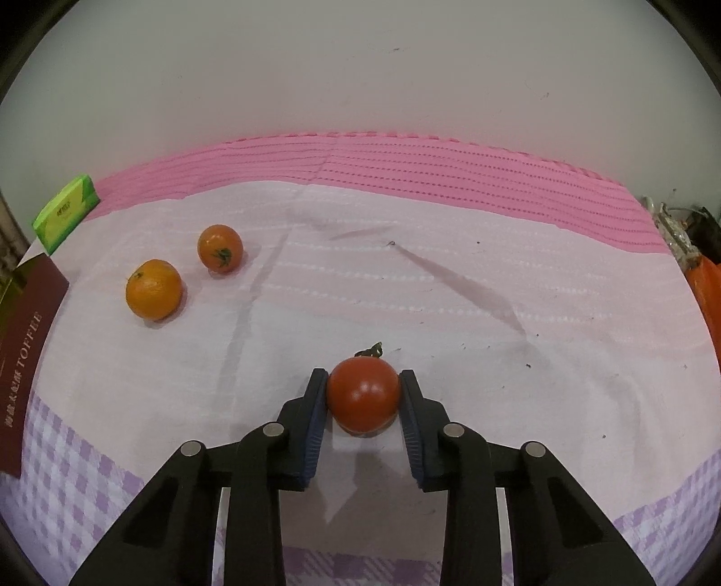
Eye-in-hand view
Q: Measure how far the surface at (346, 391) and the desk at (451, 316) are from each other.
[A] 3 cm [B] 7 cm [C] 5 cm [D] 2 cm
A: B
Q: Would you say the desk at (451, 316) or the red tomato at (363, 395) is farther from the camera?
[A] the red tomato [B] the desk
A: B
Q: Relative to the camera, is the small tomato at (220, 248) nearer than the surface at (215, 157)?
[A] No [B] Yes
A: B
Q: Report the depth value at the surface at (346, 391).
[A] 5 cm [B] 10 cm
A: B
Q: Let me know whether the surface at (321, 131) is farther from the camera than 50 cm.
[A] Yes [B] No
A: B
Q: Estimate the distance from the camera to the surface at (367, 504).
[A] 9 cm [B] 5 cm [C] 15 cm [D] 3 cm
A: A
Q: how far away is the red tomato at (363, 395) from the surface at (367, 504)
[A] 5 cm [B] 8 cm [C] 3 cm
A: A
